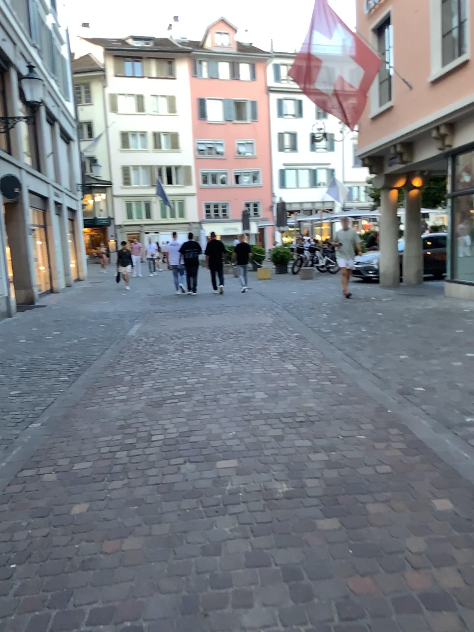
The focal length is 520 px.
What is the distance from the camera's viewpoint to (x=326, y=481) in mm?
2791

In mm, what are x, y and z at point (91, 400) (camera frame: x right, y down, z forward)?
(-1270, 798, 4590)

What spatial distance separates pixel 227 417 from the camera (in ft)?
12.8

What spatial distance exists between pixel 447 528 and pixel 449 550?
17 centimetres

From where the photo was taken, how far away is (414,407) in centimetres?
388

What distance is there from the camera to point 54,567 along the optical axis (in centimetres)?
216

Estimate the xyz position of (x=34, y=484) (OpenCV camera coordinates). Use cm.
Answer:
(-116, 101, 302)

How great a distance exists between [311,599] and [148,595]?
60 cm

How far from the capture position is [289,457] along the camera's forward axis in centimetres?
313

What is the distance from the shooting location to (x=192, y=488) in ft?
9.16

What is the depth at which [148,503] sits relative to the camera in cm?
266

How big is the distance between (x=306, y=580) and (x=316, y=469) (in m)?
0.99

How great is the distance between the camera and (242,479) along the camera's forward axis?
9.43 feet

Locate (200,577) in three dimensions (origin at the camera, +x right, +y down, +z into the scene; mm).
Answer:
(-140, 1046, 2035)

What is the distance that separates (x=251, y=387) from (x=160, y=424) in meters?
1.05

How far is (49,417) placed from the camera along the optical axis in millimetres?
4211
